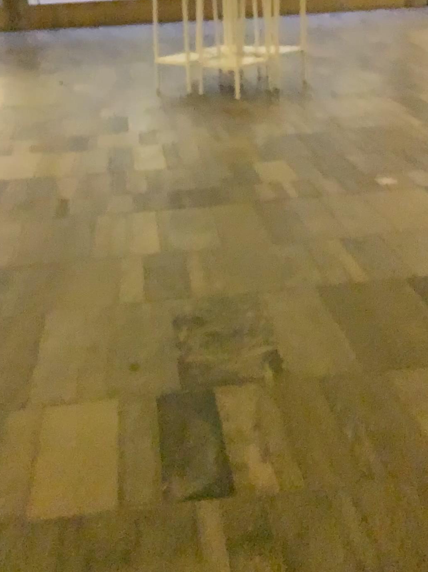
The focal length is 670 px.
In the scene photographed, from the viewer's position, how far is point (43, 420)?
1904 millimetres

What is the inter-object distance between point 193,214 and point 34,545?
2.11 metres

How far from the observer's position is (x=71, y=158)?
441cm

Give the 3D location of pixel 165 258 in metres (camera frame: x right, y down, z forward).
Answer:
(-0.21, -0.12, 2.89)

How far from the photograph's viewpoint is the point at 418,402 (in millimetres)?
1910

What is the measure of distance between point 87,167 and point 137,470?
9.34 feet

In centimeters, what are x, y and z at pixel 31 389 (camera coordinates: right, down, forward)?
(-56, 32, 205)

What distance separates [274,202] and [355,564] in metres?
2.30

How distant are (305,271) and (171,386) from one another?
0.92 metres

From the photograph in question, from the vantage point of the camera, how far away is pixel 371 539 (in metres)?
1.48

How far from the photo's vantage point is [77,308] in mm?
2511

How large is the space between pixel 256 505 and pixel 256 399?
0.43m

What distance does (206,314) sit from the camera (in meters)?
2.43

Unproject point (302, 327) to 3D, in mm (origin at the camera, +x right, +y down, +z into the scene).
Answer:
(306, 142, 2320)

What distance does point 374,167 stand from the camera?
155 inches

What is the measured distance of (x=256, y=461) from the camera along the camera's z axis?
5.64 ft

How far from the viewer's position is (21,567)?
4.74 feet

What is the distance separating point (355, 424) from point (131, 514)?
0.66 m
